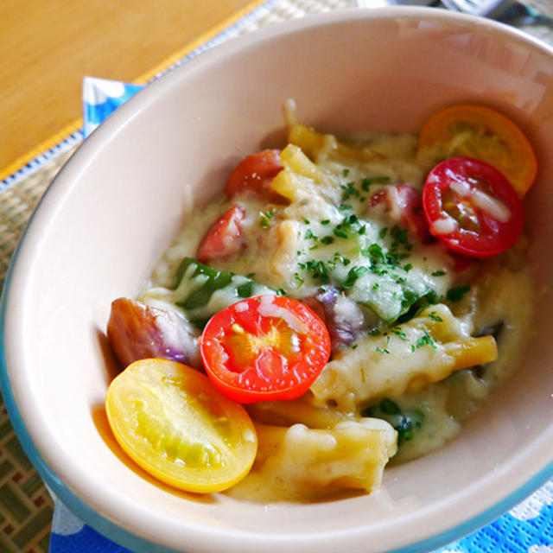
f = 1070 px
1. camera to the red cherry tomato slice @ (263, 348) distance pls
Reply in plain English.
Depth: 226 millimeters.
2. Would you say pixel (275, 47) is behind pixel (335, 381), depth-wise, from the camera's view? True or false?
true
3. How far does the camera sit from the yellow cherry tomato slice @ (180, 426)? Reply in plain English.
215 millimeters.
